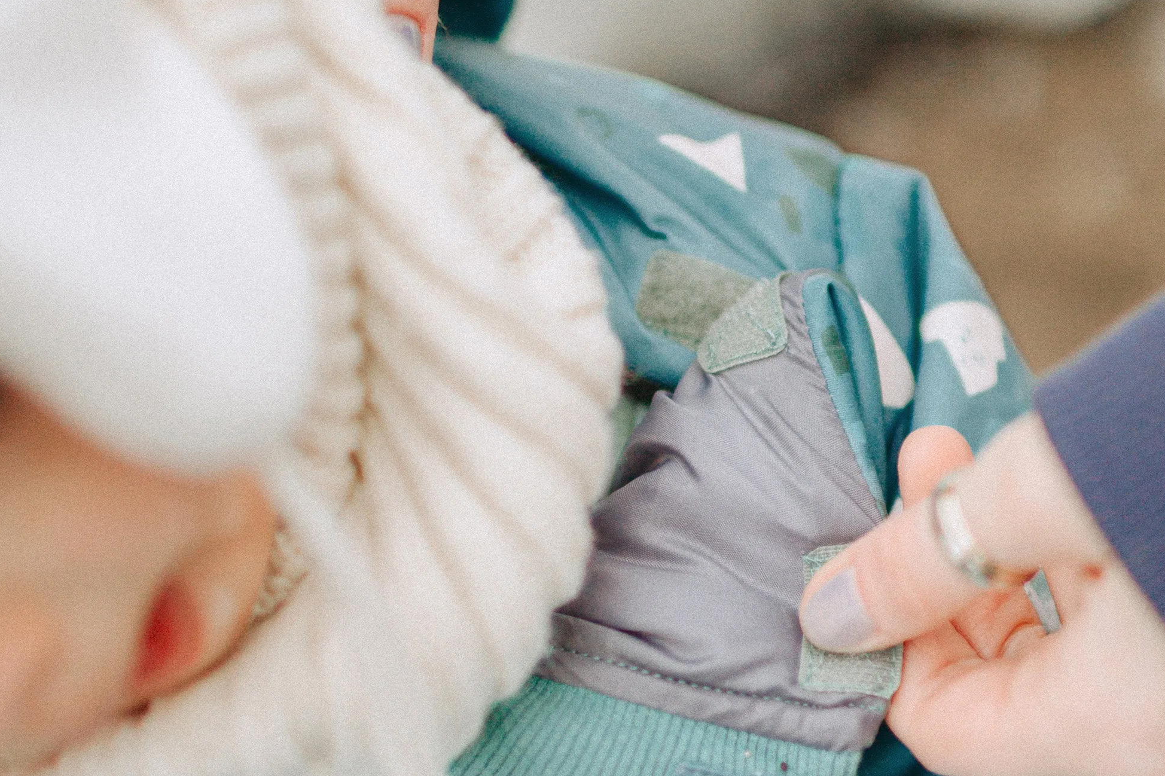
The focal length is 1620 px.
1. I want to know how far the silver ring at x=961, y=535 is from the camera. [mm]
271
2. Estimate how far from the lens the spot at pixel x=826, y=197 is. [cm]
41.4
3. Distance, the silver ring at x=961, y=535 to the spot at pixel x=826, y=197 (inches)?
6.4
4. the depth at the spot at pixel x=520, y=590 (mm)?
263
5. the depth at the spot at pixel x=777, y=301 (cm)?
34.4
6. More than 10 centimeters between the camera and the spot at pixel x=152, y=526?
yes
